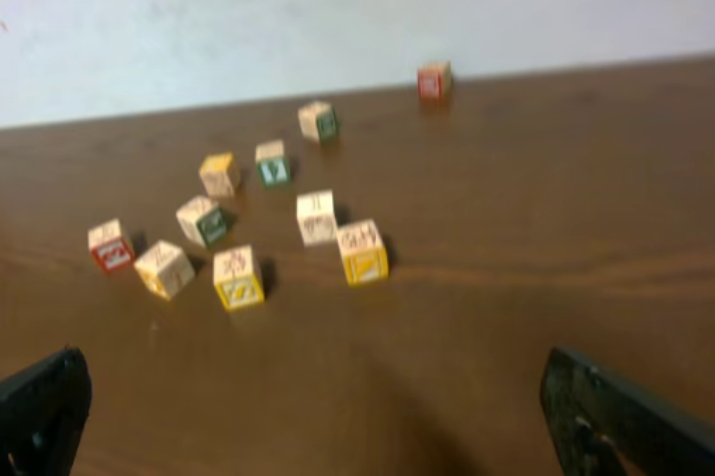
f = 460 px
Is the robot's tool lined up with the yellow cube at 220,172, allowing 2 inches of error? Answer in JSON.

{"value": false}

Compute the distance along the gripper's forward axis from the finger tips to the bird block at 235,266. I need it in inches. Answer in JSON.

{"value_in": 8.4}

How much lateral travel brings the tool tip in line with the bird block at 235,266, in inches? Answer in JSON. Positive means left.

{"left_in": 2.1}

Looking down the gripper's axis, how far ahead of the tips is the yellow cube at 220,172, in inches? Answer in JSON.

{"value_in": 14.0}

